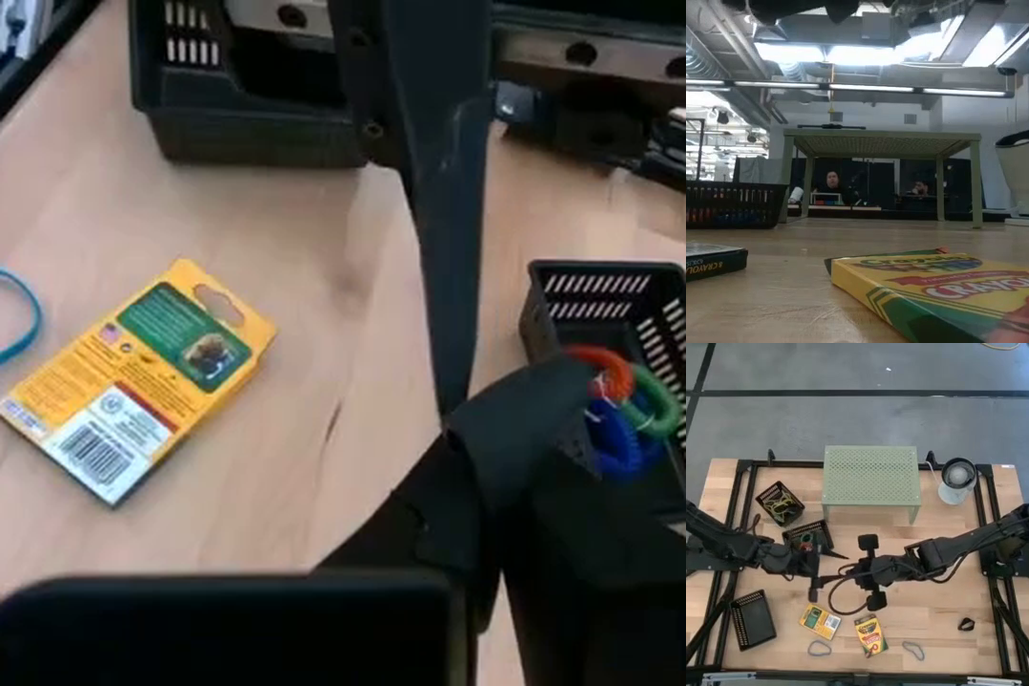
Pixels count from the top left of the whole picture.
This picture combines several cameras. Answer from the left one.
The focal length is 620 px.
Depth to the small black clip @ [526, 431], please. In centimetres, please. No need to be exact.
About 9 cm from the camera.
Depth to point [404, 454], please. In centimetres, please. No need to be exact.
About 33 cm from the camera.
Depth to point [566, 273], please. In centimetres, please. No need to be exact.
About 35 cm from the camera.
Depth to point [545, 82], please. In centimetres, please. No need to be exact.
About 13 cm from the camera.
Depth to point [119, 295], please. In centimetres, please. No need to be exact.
About 35 cm from the camera.
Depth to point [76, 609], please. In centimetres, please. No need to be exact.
About 4 cm from the camera.
